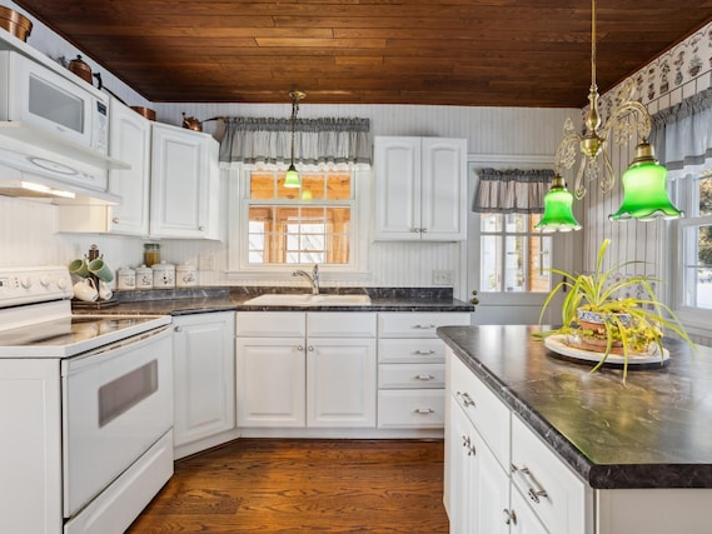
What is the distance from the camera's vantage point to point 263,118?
10.4ft

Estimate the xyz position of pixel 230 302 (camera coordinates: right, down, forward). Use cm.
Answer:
(-86, 24, 281)

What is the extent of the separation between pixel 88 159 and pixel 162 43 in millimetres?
930

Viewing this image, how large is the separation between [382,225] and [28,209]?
2.04 meters

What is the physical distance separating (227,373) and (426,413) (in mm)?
1315

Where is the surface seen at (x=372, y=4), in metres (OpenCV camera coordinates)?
(0.08, -1.29, 1.99)

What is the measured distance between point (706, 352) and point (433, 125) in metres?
2.44

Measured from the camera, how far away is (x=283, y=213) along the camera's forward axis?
3285 mm

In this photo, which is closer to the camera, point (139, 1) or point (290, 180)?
point (139, 1)

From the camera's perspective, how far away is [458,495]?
148 centimetres

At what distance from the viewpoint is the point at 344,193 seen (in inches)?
129

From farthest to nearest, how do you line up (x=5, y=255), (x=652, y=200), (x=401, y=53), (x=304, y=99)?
(x=304, y=99)
(x=401, y=53)
(x=5, y=255)
(x=652, y=200)

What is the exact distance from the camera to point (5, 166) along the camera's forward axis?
1.51 metres

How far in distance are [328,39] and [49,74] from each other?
1.35 metres

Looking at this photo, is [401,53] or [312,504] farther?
[401,53]

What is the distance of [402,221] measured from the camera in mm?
2959

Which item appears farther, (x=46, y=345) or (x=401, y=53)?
(x=401, y=53)

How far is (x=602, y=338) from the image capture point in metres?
1.20

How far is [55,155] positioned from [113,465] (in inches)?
51.3

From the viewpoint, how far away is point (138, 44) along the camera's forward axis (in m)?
2.40

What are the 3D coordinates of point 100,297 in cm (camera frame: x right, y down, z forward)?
(-148, 17, 241)

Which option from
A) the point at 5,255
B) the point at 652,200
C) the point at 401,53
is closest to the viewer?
the point at 652,200

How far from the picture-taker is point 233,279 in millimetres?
3255
